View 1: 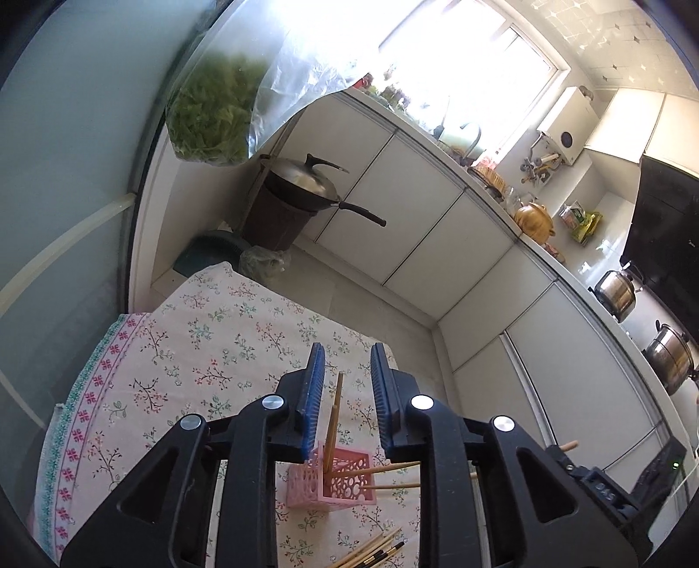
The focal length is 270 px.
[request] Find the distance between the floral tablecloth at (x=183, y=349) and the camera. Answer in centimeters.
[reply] 34.5 cm
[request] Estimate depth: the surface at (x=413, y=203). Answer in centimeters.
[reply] 114.1 cm
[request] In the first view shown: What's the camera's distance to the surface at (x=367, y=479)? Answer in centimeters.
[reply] 26.8 cm
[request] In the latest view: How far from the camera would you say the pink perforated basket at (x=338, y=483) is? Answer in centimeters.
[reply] 30.3 cm
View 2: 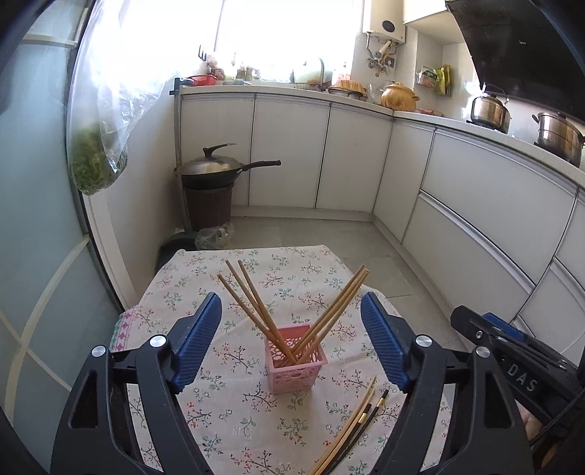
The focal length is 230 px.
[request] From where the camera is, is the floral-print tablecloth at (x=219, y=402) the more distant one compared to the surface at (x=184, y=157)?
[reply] No
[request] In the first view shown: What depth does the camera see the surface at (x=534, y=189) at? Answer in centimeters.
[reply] 150.0 cm
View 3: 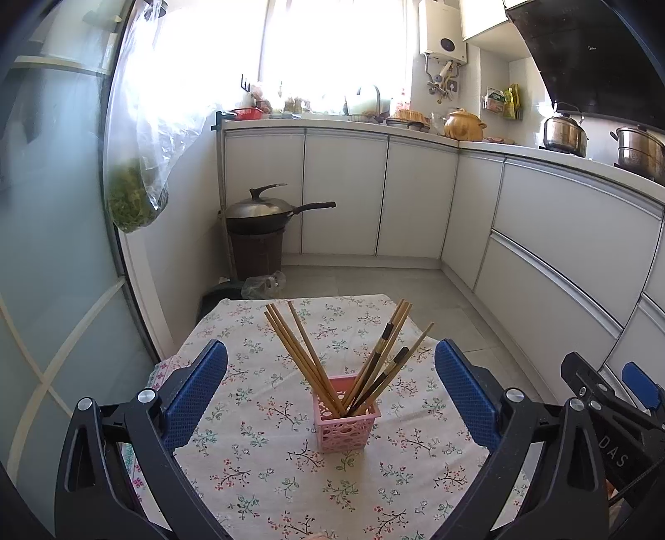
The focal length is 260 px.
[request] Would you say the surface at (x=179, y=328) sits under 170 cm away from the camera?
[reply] Yes
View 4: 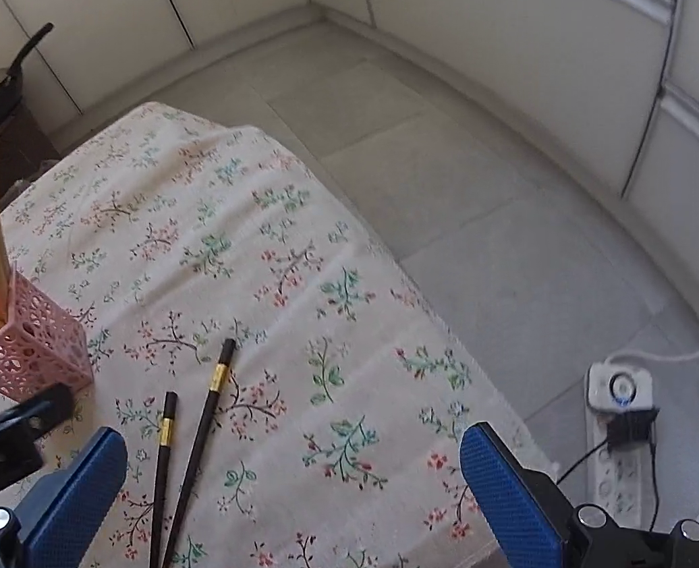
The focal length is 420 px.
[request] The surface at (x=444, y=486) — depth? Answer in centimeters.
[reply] 21.7 cm
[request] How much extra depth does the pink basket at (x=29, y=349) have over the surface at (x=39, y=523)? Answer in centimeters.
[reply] 18.2 cm
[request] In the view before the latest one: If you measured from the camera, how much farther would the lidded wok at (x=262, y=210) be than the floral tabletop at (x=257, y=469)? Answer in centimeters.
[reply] 70.5 cm
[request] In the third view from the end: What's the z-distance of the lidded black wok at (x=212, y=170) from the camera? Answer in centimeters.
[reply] 88.4 cm
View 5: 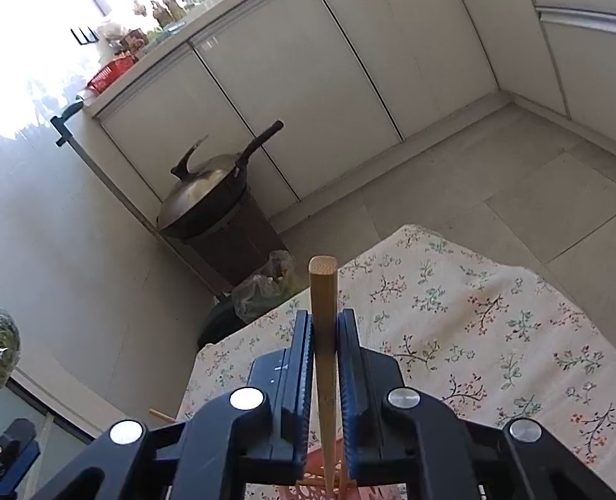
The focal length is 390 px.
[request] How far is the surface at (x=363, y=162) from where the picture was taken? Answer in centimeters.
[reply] 128.8 cm
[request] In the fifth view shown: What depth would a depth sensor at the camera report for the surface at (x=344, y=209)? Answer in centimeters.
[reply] 131.6 cm
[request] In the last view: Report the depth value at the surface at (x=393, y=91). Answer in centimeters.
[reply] 114.8 cm
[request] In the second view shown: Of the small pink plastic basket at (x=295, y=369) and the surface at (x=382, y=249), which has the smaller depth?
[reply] The small pink plastic basket at (x=295, y=369)
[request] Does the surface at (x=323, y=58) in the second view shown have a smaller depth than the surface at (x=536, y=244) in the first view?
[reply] No
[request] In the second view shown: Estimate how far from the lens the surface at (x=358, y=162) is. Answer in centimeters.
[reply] 125.5 cm
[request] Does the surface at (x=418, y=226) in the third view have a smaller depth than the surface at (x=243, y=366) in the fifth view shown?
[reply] No
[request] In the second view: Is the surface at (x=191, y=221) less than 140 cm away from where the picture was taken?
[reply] Yes
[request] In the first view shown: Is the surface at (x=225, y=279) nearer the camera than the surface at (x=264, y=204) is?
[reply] Yes
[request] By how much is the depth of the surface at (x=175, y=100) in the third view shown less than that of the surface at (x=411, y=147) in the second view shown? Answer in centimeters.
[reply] 73.0 cm
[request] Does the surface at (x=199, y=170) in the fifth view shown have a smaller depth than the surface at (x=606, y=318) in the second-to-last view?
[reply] No
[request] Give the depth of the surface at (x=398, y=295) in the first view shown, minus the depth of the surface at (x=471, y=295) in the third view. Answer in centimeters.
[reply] 27.5 cm
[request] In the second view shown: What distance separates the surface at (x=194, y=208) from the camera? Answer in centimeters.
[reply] 100.6 cm
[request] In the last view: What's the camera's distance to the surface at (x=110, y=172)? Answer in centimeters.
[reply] 107.2 cm
